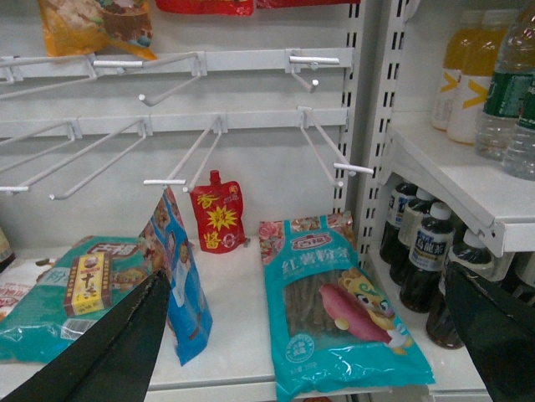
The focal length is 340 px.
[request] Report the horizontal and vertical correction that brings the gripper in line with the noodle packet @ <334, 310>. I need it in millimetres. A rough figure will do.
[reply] 82 to the right; 308 down
